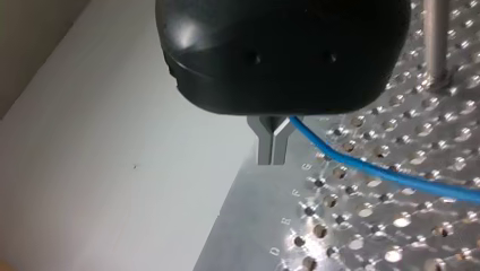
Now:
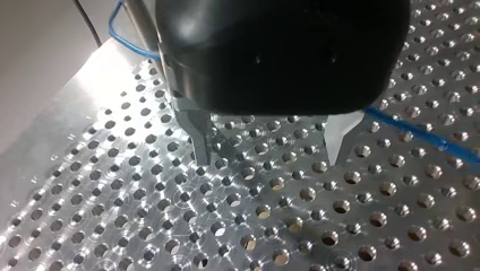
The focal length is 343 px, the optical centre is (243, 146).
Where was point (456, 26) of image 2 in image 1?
out of view
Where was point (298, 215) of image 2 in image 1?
out of view
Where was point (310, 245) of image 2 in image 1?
out of view
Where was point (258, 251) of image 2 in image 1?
out of view
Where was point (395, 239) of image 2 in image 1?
out of view
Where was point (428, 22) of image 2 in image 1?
out of view
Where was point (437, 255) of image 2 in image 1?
out of view
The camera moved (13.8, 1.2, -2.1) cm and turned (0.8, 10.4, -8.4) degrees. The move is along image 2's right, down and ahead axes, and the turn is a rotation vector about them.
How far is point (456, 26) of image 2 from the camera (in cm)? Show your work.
Same point in image 1: out of view, so can't triangulate
Depth by eye ≈ 25.8 cm
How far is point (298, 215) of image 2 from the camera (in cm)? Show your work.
Same point in image 1: out of view, so can't triangulate
Depth by eye ≈ 20.0 cm
